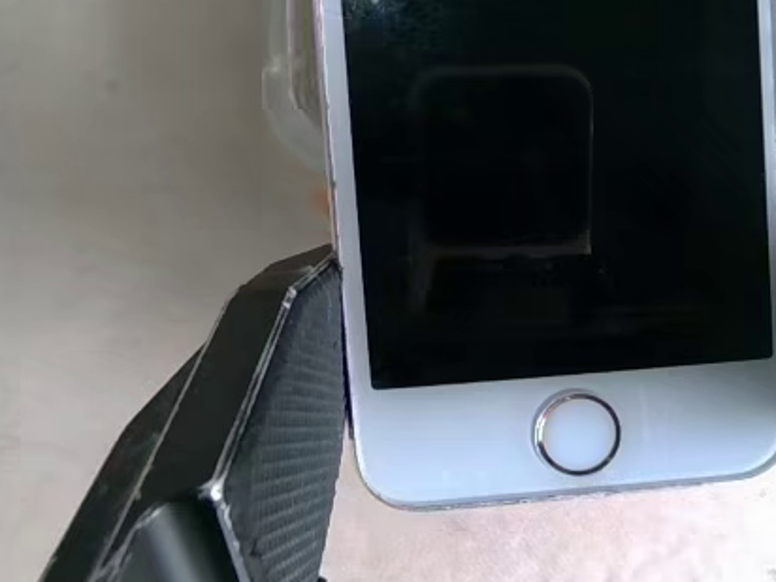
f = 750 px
Do you know how wide the round home button located at (575,434) is? Use a full sentence.
The round home button located at (575,434) measures 1.0 centimeters across.

